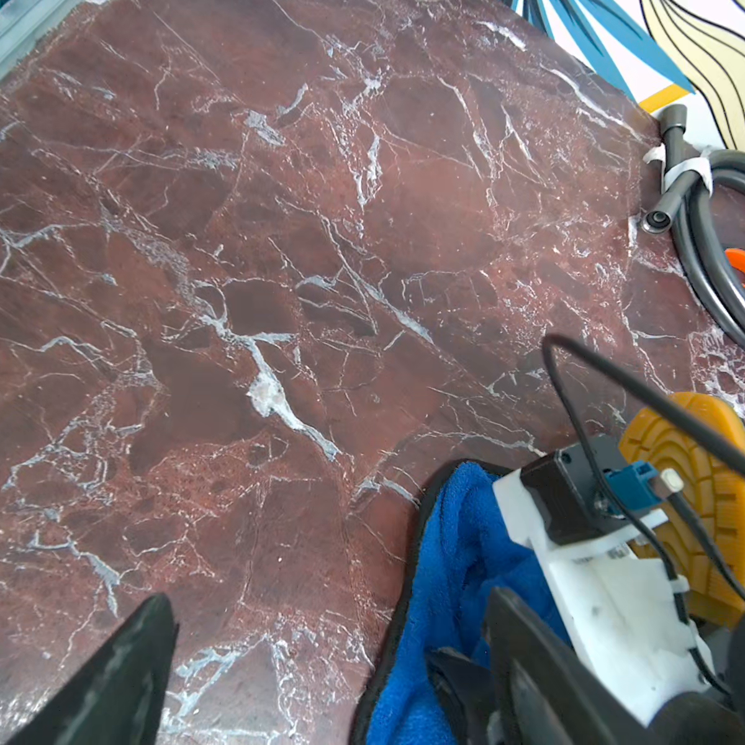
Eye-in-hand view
Q: Which way should I jog the tool to line it up with the blue cloth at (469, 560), left or right? Answer in JSON.
A: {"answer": "right"}
Q: How far to go forward till I'm level with the blue cloth (inches)? Answer in JSON.
A: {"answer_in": 4.4}
